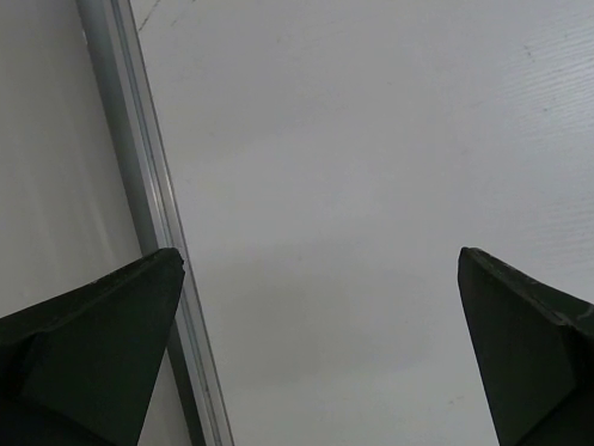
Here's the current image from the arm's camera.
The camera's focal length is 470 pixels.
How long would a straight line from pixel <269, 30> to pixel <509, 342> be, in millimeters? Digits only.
330
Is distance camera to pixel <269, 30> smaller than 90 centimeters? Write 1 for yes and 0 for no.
1
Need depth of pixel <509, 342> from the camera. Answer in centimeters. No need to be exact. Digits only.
10
